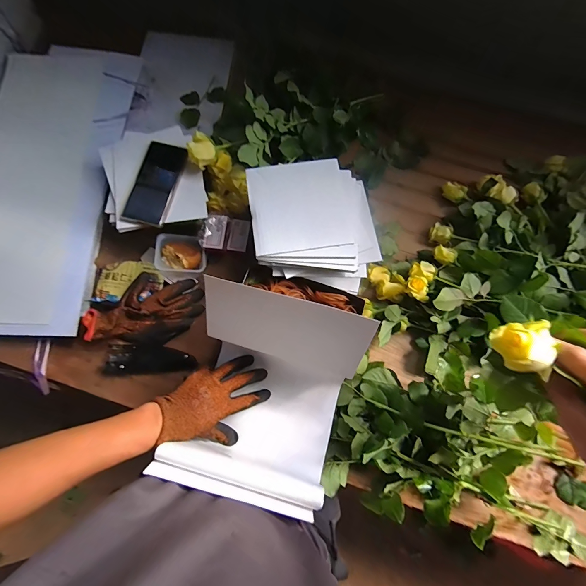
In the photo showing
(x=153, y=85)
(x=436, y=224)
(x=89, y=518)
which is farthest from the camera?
(x=153, y=85)

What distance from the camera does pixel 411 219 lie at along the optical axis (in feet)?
2.085

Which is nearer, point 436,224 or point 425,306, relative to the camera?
point 425,306

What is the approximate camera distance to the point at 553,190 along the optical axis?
643 mm

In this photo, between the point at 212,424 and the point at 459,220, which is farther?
the point at 459,220

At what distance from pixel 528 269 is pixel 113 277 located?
756 mm

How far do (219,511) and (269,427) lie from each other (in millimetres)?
160

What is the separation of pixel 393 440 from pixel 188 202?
21.56 inches

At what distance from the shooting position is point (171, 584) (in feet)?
0.783

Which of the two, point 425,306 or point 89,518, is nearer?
point 89,518

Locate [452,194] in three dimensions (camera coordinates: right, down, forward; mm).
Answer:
(337, -208, 642)

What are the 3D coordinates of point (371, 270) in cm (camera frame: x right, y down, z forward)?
(15.3, -4.5, 59.2)

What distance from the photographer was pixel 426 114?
0.680m

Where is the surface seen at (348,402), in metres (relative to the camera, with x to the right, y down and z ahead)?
(0.090, 0.178, 0.494)

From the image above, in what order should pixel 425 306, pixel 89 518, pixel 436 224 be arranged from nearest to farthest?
pixel 89 518 < pixel 425 306 < pixel 436 224

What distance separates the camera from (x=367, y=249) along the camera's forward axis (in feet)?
1.694

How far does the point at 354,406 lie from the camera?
19.48 inches

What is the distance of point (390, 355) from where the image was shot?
0.576 meters

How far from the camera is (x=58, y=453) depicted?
0.328 metres

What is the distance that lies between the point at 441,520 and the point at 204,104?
90.8 centimetres

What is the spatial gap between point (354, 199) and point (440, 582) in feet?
4.825

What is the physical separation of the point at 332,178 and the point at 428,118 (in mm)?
347

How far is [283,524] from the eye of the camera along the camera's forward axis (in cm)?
35.4
